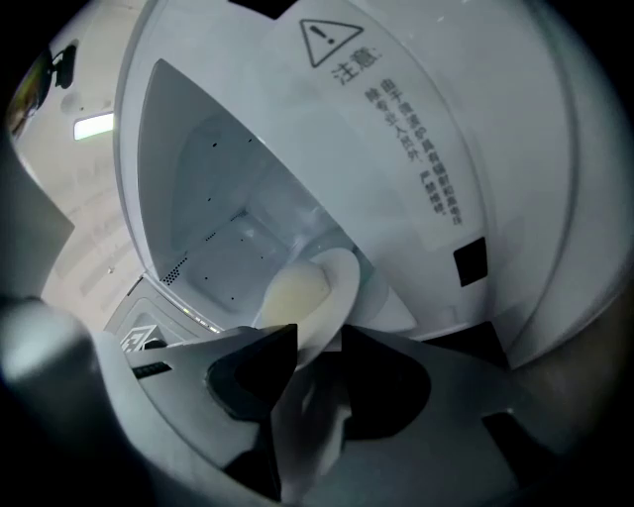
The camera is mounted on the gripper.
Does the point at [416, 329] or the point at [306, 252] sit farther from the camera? The point at [306, 252].
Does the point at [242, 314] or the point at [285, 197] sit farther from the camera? The point at [285, 197].
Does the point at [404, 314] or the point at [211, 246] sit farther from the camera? The point at [211, 246].
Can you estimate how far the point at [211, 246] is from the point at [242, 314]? Roughly 149 millimetres.
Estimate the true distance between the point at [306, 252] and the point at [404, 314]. Roughly 238 millimetres.
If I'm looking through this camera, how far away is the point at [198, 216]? Roughly 201 millimetres.
